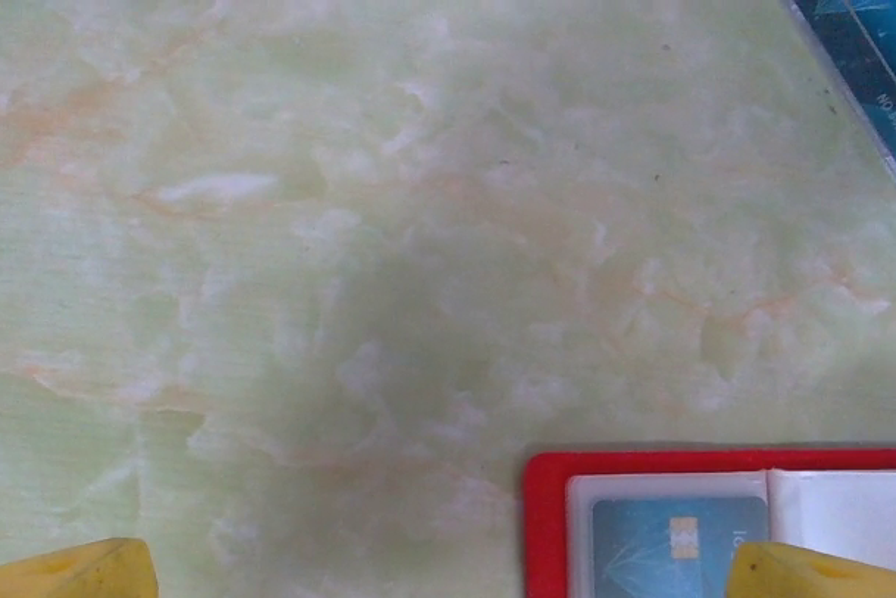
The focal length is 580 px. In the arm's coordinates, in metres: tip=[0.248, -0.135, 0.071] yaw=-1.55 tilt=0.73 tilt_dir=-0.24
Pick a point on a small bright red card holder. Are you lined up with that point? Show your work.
Small bright red card holder: pixel (548, 472)
Where the gripper would land if lowered straight down: (389, 507)
Error right in the picture ≈ 0.043 m
Error up in the picture ≈ 0.009 m
Picture right, in the arm's axes = (cos(yaw), sin(yaw)) = (cos(-1.55), sin(-1.55)) = (0.021, -1.000)
Picture up, in the arm's axes = (-sin(yaw), cos(yaw)) = (1.000, 0.021)
Move = error right × picture right + error up × picture up = 0.043 × (0.021, -1.000) + 0.009 × (1.000, 0.021) = (0.010, -0.043) m
Target = tip + move = (0.248, -0.135) + (0.010, -0.043) = (0.258, -0.178) m
Length of the move = √(0.010² + (-0.043)²) = 0.044 m
Lined up (within 0.02 m)? 0.044 ≥ 0.02, so no
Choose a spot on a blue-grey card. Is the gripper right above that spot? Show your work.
Blue-grey card: pixel (662, 551)
Where the gripper would land if lowered straight down: (389, 507)
Error right in the picture ≈ 0.073 m
Error up in the picture ≈ -0.012 m
Picture right, in the arm's axes = (cos(yaw), sin(yaw)) = (cos(-1.55), sin(-1.55)) = (0.021, -1.000)
Picture up, in the arm's axes = (-sin(yaw), cos(yaw)) = (1.000, 0.021)
Move = error right × picture right + error up × picture up = 0.073 × (0.021, -1.000) + (-0.012) × (1.000, 0.021) = (-0.010, -0.073) m
Target = tip + move = (0.248, -0.135) + (-0.010, -0.073) = (0.238, -0.208) m
Length of the move = √((-0.010)² + (-0.073)²) = 0.074 m
Lined up (within 0.02 m)? 0.074 ≥ 0.02, so no
